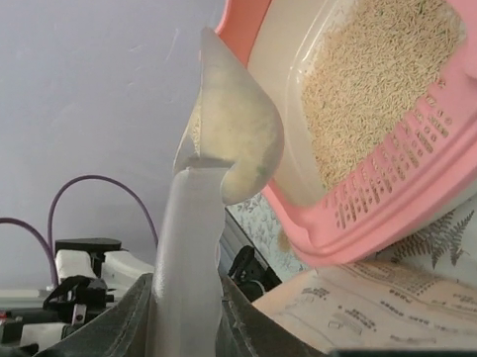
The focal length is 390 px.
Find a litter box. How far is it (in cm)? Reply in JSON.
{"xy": [440, 154], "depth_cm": 25.6}
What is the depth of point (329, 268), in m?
0.34
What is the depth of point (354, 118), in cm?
42.2
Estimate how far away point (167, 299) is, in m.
0.12
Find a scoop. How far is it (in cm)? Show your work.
Pixel: (234, 127)
Edge pixels: (192, 111), (282, 130)
Size in the image = √((282 − 192)² + (130 − 111)²) = 92 px
Actual size ≈ 4.0 cm
Distance from the camera = focal length × actual size / size in the image = 390 × 4.0 / 92 = 17.0 cm
